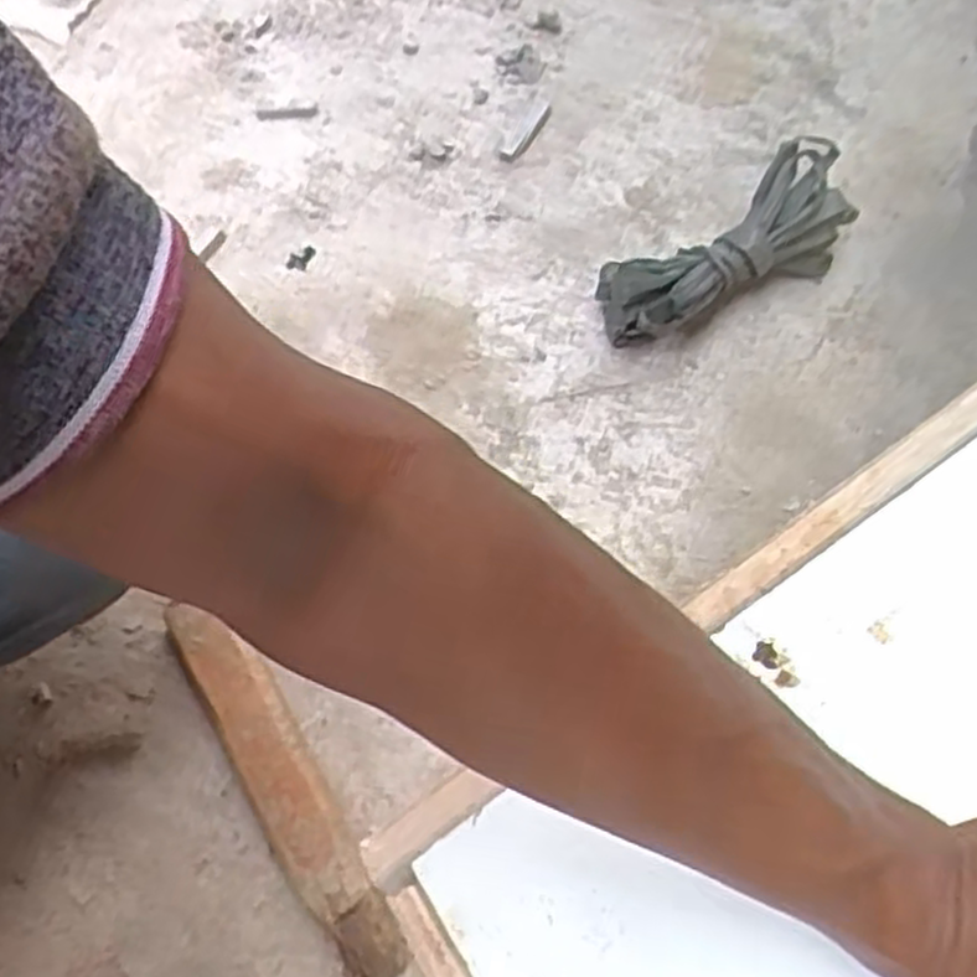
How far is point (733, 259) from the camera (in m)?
0.597
